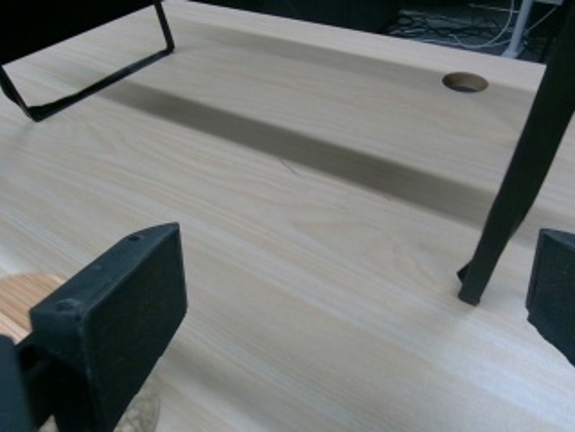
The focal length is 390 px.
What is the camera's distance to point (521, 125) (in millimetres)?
355

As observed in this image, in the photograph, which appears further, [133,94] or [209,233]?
[133,94]

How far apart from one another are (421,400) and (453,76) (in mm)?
367

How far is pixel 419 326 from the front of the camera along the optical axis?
225 mm

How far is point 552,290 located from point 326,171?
0.257m

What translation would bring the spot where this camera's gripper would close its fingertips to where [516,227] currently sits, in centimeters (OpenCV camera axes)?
(9.0, -0.1, 6.5)

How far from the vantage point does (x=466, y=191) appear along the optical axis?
11.78 inches

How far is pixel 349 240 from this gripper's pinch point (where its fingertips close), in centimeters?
16.8

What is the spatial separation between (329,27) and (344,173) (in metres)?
0.334

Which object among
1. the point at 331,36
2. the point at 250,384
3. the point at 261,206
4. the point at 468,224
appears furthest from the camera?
the point at 331,36

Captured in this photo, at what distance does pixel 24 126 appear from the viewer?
0.430 meters

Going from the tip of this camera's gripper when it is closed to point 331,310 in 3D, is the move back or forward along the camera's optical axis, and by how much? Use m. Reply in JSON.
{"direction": "forward", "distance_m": 0.129}

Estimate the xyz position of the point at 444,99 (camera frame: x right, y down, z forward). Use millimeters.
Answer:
(166, -122, 397)

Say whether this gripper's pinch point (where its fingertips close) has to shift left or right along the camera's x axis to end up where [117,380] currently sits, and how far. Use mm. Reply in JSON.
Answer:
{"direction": "left", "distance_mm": 47}

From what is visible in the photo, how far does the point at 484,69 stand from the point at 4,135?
1.726ft

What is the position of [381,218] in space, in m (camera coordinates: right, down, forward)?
(0.071, 0.002, 0.288)

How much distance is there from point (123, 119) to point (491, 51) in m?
1.907

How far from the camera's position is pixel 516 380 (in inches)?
7.78

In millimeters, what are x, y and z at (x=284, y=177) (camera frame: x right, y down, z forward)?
(-2, -33, 332)

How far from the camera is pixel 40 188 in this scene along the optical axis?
0.355 metres

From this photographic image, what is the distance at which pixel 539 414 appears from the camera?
185 mm

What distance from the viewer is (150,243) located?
0.083m

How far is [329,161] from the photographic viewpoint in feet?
1.121

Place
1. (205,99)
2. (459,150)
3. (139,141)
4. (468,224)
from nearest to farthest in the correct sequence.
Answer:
(468,224) → (459,150) → (139,141) → (205,99)

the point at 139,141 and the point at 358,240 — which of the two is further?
the point at 139,141

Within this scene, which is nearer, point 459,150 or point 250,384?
point 250,384

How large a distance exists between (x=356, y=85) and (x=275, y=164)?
161 mm
